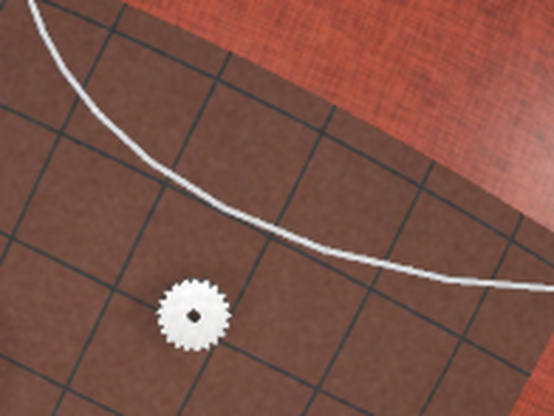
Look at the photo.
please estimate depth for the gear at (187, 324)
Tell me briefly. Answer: The gear at (187, 324) sits about 342 millimetres away.
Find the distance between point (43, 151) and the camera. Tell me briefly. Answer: Point (43, 151) sits about 349 millimetres away.
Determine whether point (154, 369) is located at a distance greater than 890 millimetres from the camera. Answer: Nope.
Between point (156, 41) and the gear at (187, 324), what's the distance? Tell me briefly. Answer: 141 millimetres or so.
